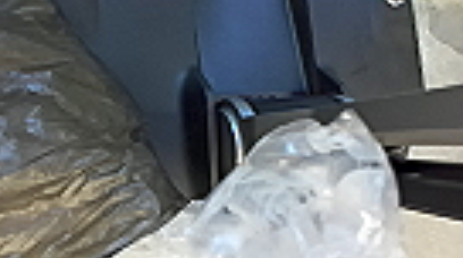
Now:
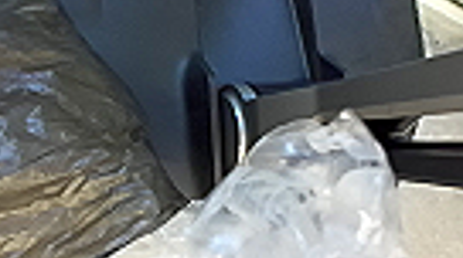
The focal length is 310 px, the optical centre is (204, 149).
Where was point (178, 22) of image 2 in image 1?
[174, 33]
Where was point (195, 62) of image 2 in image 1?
[193, 75]
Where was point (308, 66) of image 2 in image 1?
[304, 75]
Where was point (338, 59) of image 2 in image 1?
[335, 72]
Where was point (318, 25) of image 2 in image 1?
[315, 36]
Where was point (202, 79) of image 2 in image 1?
[199, 93]
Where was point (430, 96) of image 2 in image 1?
[423, 131]
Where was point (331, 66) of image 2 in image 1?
[329, 79]
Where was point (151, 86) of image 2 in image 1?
[146, 99]
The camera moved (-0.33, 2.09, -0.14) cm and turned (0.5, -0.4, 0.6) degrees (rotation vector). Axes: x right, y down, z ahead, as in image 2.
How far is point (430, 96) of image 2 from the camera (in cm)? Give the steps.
Match in image 1: (423, 131)
Lens distortion: small
With the camera's turn undone = (423, 131) rotated by (-0.5, 0.4, -0.6) degrees = (426, 131)
Parallax in y = 131 − 96 = 35 px
Pixels from centre = 131 − 149 = -18 px
Depth = (focal length × move down − pixels from centre × move ahead) / parallax = (310 × 2.09 − (-18) × (-0.14)) / 35 = (647.9 − 2.52) / 35 = 645.38 / 35 = 18.4 cm
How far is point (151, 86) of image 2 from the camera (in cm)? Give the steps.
Match in image 1: (146, 99)
Lens distortion: small
With the camera's turn undone = (146, 99) rotated by (-0.5, 0.4, -0.6) degrees = (148, 102)
Parallax in y = 102 − 86 = 16 px
Pixels from centre = 102 − 149 = -47 px
Depth = (focal length × move down − pixels from centre × move ahead) / parallax = (310 × 2.09 − (-47) × (-0.14)) / 16 = (647.9 − 6.58) / 16 = 641.32 / 16 = 40.1 cm
